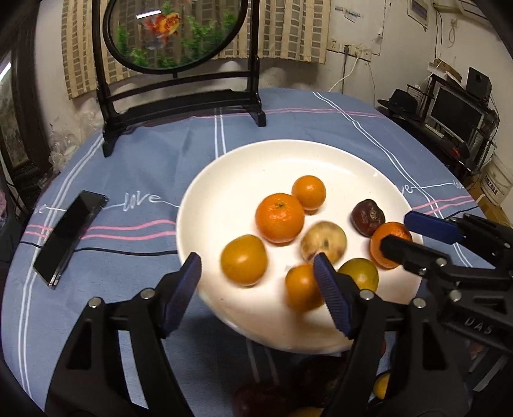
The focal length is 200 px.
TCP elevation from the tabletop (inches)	1.7
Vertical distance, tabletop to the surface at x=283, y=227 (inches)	1.1
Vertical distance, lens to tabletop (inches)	6.4
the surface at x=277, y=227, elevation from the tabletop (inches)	1.1
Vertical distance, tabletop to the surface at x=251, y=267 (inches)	1.3
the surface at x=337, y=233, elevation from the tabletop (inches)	1.3
